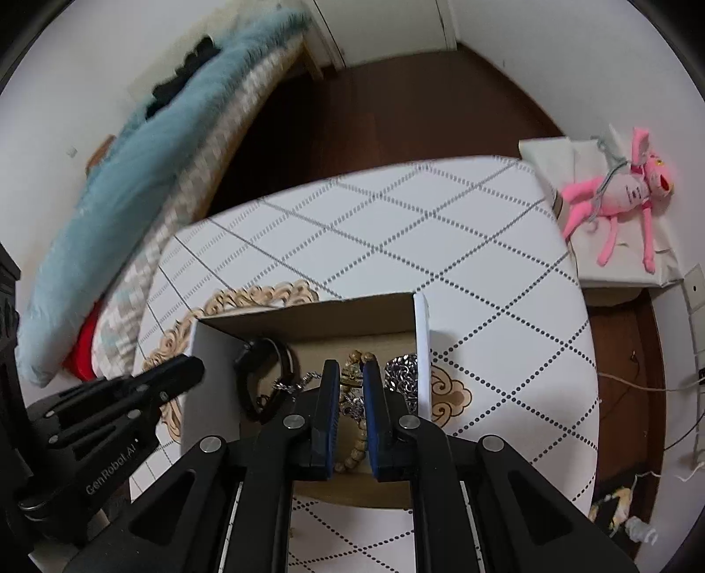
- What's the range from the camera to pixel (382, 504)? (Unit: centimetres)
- Close to 10.9 cm.
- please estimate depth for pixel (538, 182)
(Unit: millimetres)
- Estimated at 220 mm.
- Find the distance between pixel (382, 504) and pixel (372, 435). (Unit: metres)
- Roughly 0.070 m in a straight line.
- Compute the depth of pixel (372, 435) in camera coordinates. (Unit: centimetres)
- I'd estimate 7.8 cm.
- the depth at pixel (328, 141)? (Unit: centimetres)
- Maybe 106.8 cm.
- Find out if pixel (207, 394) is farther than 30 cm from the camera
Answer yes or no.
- No.
